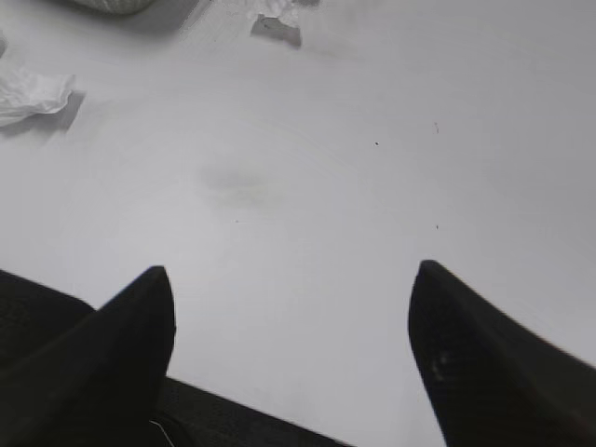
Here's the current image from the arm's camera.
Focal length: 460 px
The actual distance between the point at (213, 219) and the point at (304, 304) is close to 8.5 cm.
The distance between the lens and the point at (456, 272) is 31.4 cm.
The distance of the point at (456, 272) from the point at (344, 154) is about 11.7 cm.
In this image, the depth of the point at (213, 219) is roughly 31.4 cm.
